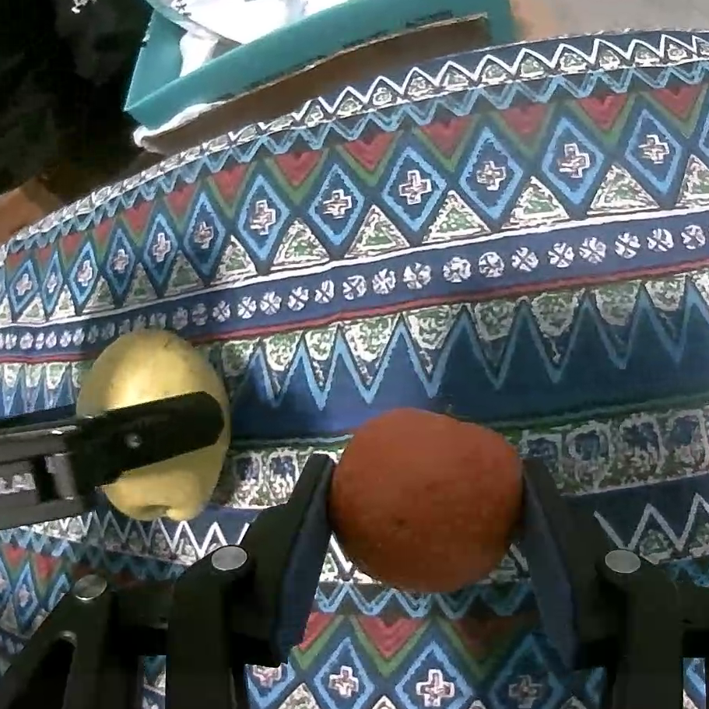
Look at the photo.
Assuming the yellow fruit at (142, 367) stays put, should the red-orange fruit at (424, 504) be carried down or up in the picture to reach it? Up.
Fingers open to 67 mm. Is the red-orange fruit at (424, 504) too wide for them? Reply YES or NO. NO.
relative to the camera, is the yellow fruit at (142, 367) farther or closer than the red-orange fruit at (424, 504)? Farther.
In this image, would the yellow fruit at (142, 367) be right or left of the red-orange fruit at (424, 504)? Left.
